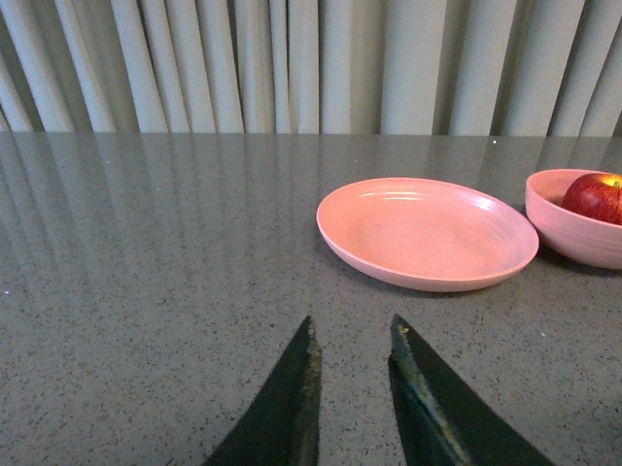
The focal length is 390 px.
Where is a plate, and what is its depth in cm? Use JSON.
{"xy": [418, 233], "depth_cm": 37.9}
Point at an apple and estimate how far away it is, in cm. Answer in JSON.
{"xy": [595, 194], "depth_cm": 33.3}
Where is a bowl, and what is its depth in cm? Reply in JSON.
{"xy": [586, 240], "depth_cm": 30.3}
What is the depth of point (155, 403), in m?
0.22
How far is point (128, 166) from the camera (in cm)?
55.7
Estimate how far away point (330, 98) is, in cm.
68.4
